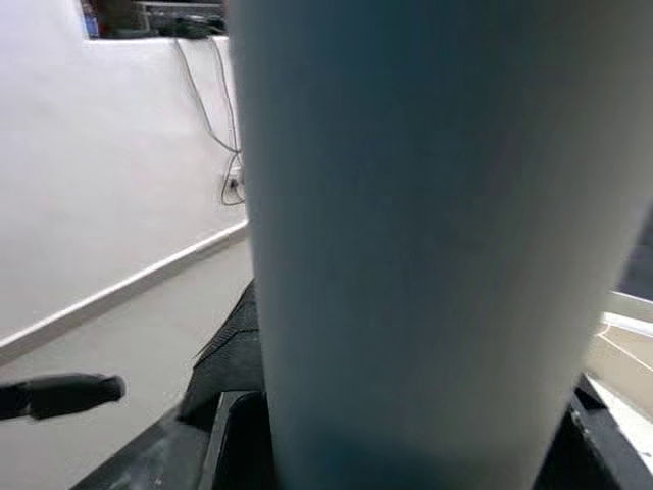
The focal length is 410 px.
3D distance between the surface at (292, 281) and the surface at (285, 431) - 2.4 centimetres.
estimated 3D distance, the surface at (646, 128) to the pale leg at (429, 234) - 2.4 centimetres.
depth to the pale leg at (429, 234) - 4.4 centimetres.
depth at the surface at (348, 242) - 4.7 centimetres.
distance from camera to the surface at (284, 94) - 4.4 centimetres.
